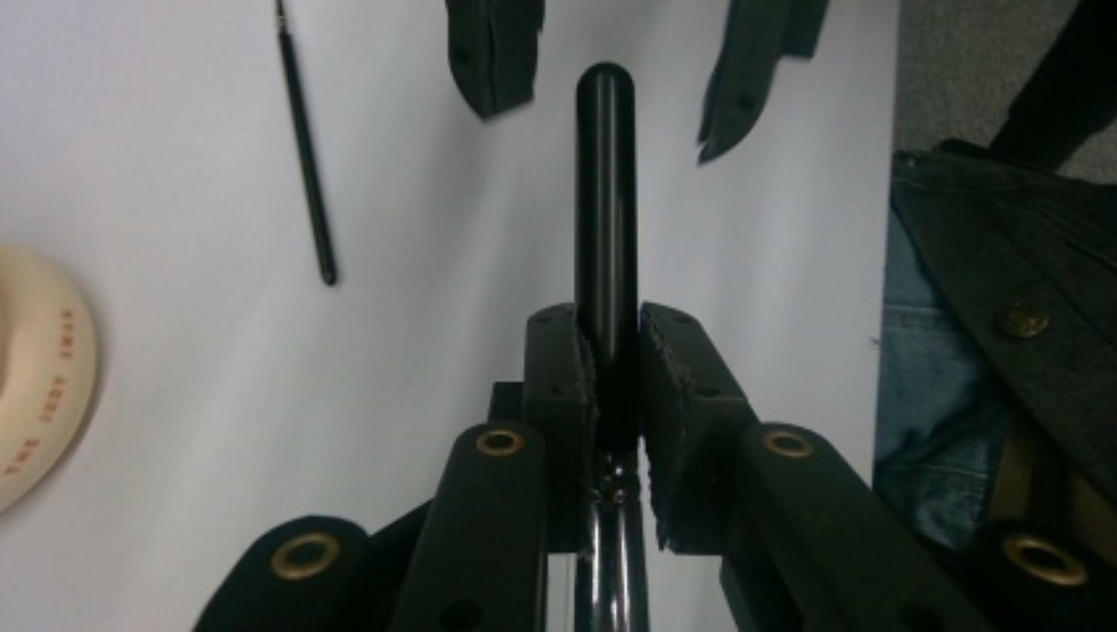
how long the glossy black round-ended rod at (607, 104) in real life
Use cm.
around 6.2 centimetres
